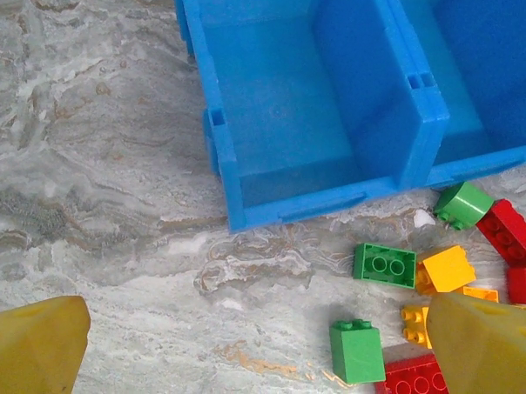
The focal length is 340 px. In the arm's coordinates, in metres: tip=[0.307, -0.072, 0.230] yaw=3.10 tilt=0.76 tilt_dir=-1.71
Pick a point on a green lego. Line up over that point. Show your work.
Green lego: at (358, 363)
Going straight down, the gripper lands at: (234, 300)
Gap right in the picture ≈ 0.095 m
Gap up in the picture ≈ -0.047 m
Picture right, in the arm's axes = (cos(yaw), sin(yaw)) = (cos(3.10), sin(3.10)) = (-0.999, 0.042)
Picture up, in the arm's axes = (-sin(yaw), cos(yaw)) = (-0.042, -0.999)
Move = gap right × picture right + gap up × picture up = 0.095 × (-0.999, 0.042) + (-0.047) × (-0.042, -0.999) = (-0.093, 0.051) m
Goal = tip + move = (0.307, -0.072) + (-0.093, 0.051) = (0.214, -0.021) m
Distance to move = √((-0.093)² + 0.051²) = 0.106 m
Lined up before moving (within 0.02 m)? 0.106 ≥ 0.02, so no
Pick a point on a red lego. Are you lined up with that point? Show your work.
Red lego: at (503, 226)
Going straight down, the gripper lands at: (234, 300)
Gap right in the picture ≈ 0.244 m
Gap up in the picture ≈ 0.062 m
Picture right, in the arm's axes = (cos(yaw), sin(yaw)) = (cos(3.10), sin(3.10)) = (-0.999, 0.042)
Picture up, in the arm's axes = (-sin(yaw), cos(yaw)) = (-0.042, -0.999)
Move = gap right × picture right + gap up × picture up = 0.244 × (-0.999, 0.042) + 0.062 × (-0.042, -0.999) = (-0.246, -0.052) m
Goal = tip + move = (0.307, -0.072) + (-0.246, -0.052) = (0.061, -0.124) m
Distance to move = √((-0.246)² + (-0.052)²) = 0.251 m
Lined up (within 0.02 m)? 0.251 ≥ 0.02, so no
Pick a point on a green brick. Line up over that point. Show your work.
Green brick: at (462, 204)
Going straight down, the gripper lands at: (234, 300)
Gap right in the picture ≈ 0.209 m
Gap up in the picture ≈ 0.083 m
Picture right, in the arm's axes = (cos(yaw), sin(yaw)) = (cos(3.10), sin(3.10)) = (-0.999, 0.042)
Picture up, in the arm's axes = (-sin(yaw), cos(yaw)) = (-0.042, -0.999)
Move = gap right × picture right + gap up × picture up = 0.209 × (-0.999, 0.042) + 0.083 × (-0.042, -0.999) = (-0.212, -0.074) m
Goal = tip + move = (0.307, -0.072) + (-0.212, -0.074) = (0.095, -0.146) m
Distance to move = √((-0.212)² + (-0.074)²) = 0.225 m
Lined up before moving (within 0.02 m)? 0.225 ≥ 0.02, so no
